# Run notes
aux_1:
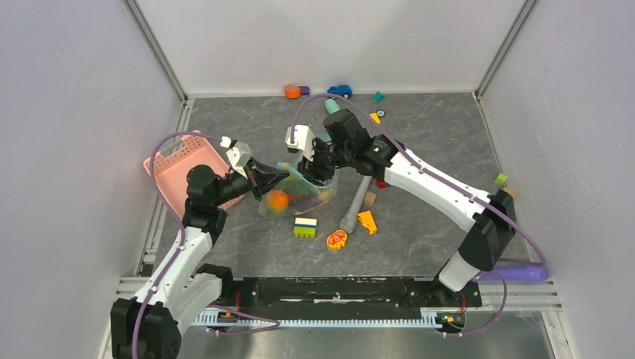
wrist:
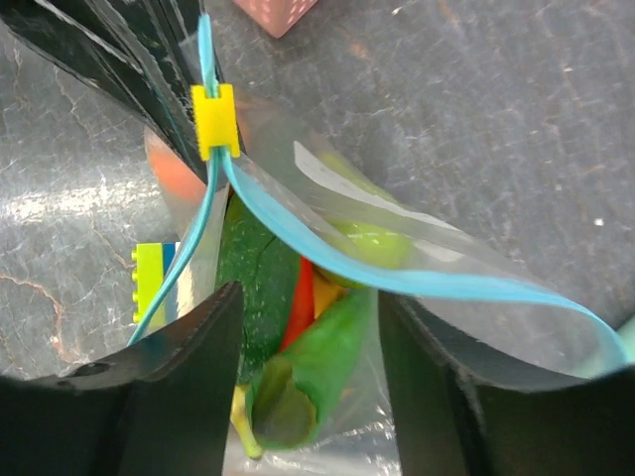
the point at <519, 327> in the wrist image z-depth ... 0.402 m
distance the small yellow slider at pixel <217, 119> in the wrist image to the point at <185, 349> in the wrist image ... 0.053 m
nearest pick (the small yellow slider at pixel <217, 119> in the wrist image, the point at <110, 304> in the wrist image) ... The small yellow slider at pixel <217, 119> in the wrist image
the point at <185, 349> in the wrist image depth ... 0.086 m
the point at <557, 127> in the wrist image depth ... 0.426 m
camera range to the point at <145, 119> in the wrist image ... 0.124 m
